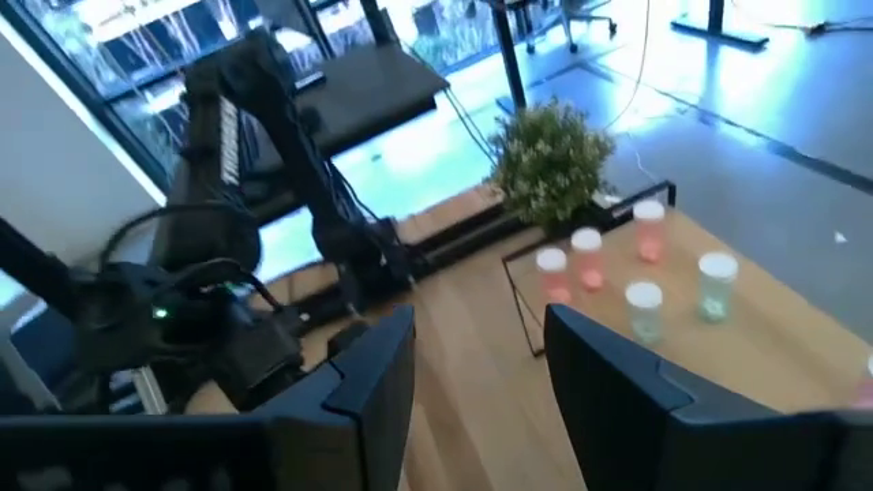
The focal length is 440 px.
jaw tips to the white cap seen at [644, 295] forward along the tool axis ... 0.208 m
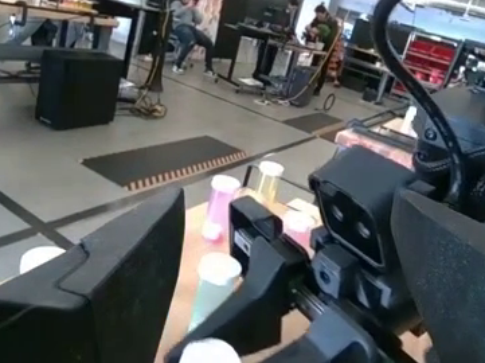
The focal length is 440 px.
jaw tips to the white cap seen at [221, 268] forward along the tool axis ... 0.142 m
